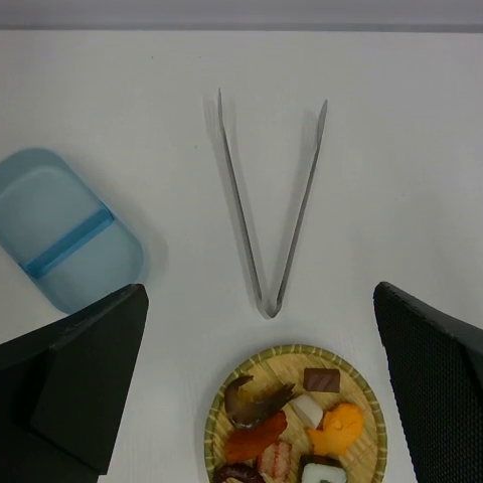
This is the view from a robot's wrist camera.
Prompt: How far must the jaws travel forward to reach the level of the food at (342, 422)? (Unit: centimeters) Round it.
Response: 3

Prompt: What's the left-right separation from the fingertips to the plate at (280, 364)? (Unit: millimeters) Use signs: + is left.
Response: -24

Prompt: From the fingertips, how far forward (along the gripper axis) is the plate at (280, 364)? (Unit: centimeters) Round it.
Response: 8

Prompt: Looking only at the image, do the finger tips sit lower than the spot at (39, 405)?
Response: no

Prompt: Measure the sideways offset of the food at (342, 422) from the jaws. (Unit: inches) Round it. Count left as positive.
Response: -3

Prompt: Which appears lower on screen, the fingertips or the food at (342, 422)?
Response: the food at (342, 422)

